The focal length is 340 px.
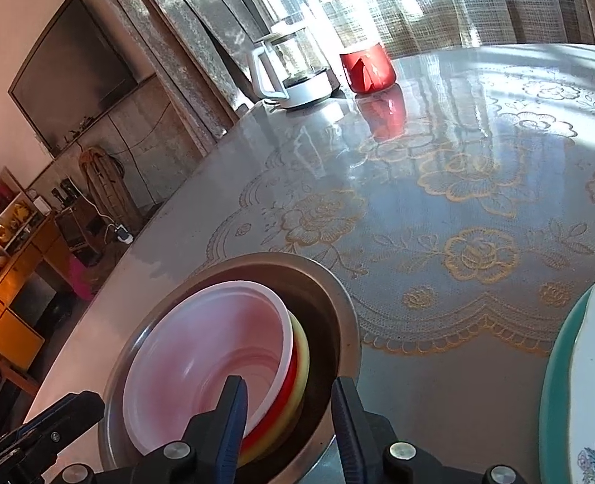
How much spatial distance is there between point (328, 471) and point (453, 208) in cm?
21.9

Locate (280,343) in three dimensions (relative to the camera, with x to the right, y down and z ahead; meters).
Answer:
(-0.010, 0.056, 0.185)

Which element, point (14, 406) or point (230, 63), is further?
point (14, 406)

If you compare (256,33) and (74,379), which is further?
(256,33)

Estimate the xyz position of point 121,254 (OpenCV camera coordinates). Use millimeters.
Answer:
(-951, 44, 1687)

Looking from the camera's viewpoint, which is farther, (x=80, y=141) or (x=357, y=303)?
(x=80, y=141)

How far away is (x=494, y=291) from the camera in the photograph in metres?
0.19

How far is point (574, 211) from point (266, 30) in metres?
1.07

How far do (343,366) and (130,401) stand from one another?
0.13 m

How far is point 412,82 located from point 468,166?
325 mm

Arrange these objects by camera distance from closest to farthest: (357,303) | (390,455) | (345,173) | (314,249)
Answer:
(390,455) → (357,303) → (314,249) → (345,173)

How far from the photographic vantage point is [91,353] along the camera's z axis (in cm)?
33.6

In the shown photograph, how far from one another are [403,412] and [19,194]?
3.27 metres

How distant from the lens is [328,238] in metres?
0.30

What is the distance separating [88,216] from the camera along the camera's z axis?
6.326 ft

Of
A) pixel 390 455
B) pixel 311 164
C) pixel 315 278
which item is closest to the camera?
pixel 390 455

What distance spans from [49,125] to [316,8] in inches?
65.68

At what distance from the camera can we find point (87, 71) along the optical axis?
1.27 metres

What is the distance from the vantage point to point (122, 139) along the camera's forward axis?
5.112 ft

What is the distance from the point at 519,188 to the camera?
0.25 meters

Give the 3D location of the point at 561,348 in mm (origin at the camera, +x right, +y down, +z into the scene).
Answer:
(136, 48, 131)

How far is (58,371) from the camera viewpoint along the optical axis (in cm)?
34.1

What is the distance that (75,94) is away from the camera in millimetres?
1387
